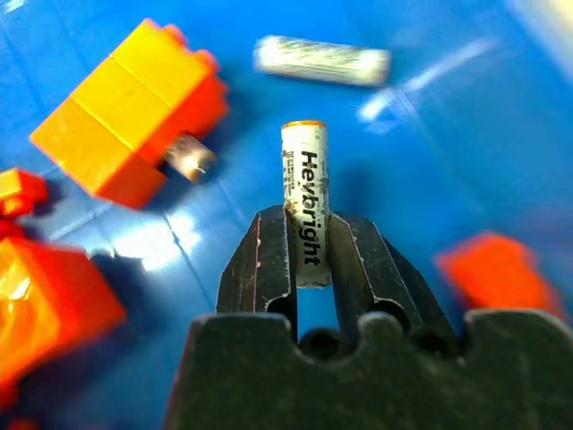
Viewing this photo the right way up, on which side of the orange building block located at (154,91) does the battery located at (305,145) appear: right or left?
right
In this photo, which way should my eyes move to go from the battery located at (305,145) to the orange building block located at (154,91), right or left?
left
